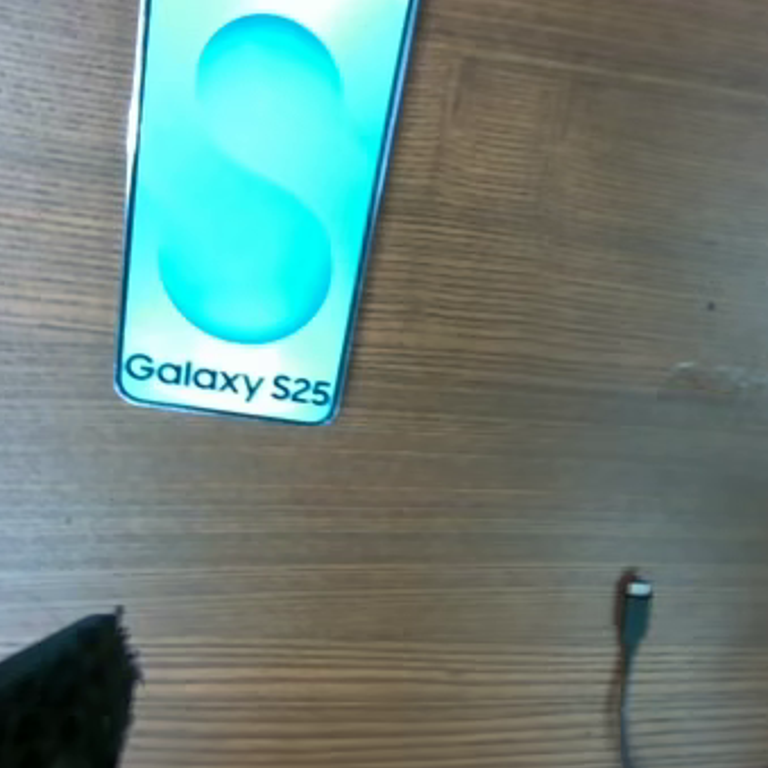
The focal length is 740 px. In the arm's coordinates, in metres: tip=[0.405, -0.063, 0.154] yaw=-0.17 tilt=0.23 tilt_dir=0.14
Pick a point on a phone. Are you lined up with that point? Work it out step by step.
Phone: at (272, 66)
Where the gripper would land: (365, 316)
Offset right in the picture: about -0.023 m
Offset up in the picture: about 0.076 m
Picture right, in the arm's axes = (cos(yaw), sin(yaw)) = (cos(-0.17), sin(-0.17)) = (0.986, -0.169)
Picture up, in the arm's axes = (-sin(yaw), cos(yaw)) = (0.169, 0.986)
Move = offset right * picture right + offset up * picture up = -0.023 * (0.986, -0.169) + 0.076 * (0.169, 0.986) = (-0.010, 0.079) m
Target = tip + move = (0.405, -0.063) + (-0.010, 0.079) = (0.395, 0.016) m
Distance to move = sqrt((-0.010)^2 + 0.079^2) = 0.080 m
Lined up (within 0.02 m)? 0.080 >= 0.02, so no
